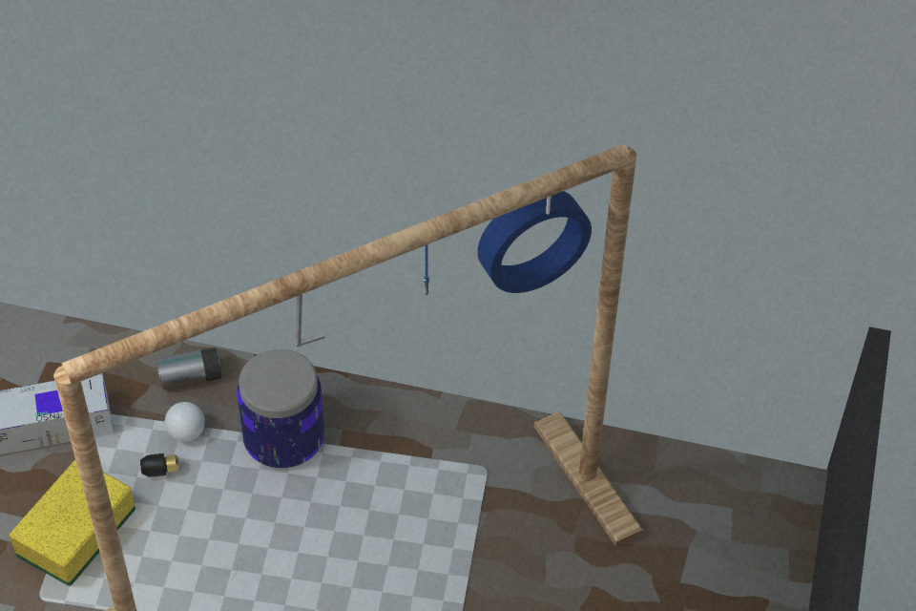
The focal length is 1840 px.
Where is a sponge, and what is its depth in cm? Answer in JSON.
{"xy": [66, 526], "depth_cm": 174.9}
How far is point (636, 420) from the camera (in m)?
2.939
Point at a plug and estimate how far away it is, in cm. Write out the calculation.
Position in the image: (158, 464)
Edge pixels: (140, 466), (178, 463)
Size in the image = √((178 − 140)² + (466 − 463)²) = 38 px
Real size ≈ 3.7 cm
Depth = focal length × real size ÷ size in the image = 1840 × 3.7 ÷ 38 = 179.2 cm
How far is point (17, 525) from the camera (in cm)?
174.9
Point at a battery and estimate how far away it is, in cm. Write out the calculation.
Position in the image: (189, 368)
Edge pixels: (159, 374), (218, 362)
Size in the image = √((218 − 159)² + (374 − 362)²) = 60 px
Real size ≈ 6.1 cm
Depth = focal length × real size ÷ size in the image = 1840 × 6.1 ÷ 60 = 187.1 cm
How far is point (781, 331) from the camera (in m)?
3.057
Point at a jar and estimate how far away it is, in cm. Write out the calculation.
Position in the image: (281, 409)
Edge pixels: (275, 349), (284, 467)
Size in the image = √((284 − 275)² + (467 − 349)²) = 118 px
Real size ≈ 11.9 cm
Depth = focal length × real size ÷ size in the image = 1840 × 11.9 ÷ 118 = 185.6 cm
